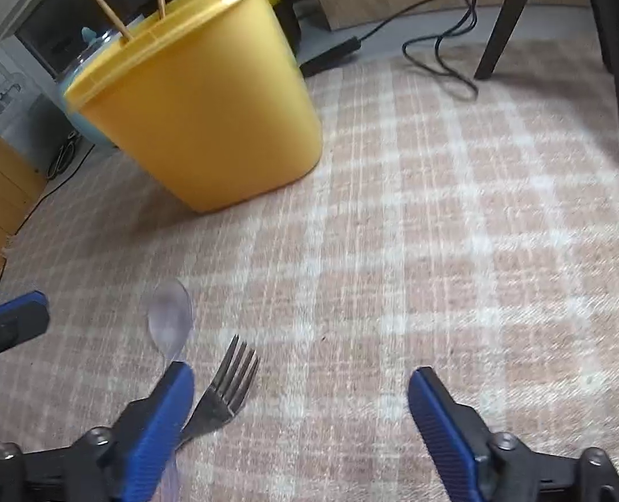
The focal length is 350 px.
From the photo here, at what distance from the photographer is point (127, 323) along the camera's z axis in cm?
23.9

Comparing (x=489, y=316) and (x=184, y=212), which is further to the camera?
(x=184, y=212)

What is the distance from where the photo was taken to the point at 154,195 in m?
0.320

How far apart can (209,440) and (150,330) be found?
0.316 ft

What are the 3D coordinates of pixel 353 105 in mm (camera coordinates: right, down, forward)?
(37, -123, 277)

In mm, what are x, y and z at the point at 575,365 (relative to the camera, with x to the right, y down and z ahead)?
(120, 49, 117)

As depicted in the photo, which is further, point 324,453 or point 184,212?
point 184,212

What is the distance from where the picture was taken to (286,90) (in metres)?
0.199

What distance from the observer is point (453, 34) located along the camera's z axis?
29.8cm

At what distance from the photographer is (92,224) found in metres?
0.354

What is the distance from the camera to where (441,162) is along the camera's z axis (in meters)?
0.209

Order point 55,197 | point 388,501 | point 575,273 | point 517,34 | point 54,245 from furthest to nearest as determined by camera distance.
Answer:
point 55,197 → point 54,245 → point 517,34 → point 575,273 → point 388,501

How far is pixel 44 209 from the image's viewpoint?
48.6 cm

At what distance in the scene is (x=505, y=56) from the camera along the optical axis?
0.248 metres

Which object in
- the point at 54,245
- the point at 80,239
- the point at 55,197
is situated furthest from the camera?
the point at 55,197

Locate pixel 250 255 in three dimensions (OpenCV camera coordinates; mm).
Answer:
(-38, 3, 226)

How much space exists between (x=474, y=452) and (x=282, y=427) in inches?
4.49

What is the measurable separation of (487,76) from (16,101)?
2.717ft

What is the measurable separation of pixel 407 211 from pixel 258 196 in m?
0.112

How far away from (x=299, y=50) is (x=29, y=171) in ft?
1.931

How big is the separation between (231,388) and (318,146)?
172mm

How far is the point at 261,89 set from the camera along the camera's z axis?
185 mm

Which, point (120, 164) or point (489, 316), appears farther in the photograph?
point (120, 164)
